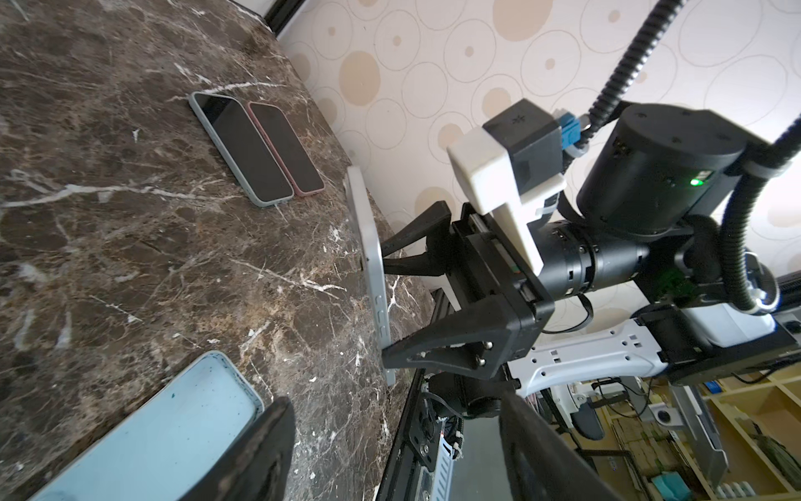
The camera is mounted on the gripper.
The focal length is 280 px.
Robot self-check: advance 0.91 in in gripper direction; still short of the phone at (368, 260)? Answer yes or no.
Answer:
Yes.
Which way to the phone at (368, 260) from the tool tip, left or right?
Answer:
Left.
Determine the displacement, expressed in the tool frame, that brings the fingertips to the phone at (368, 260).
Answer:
Left: 0.4 in, up: 1.2 in, forward: 1.7 in.
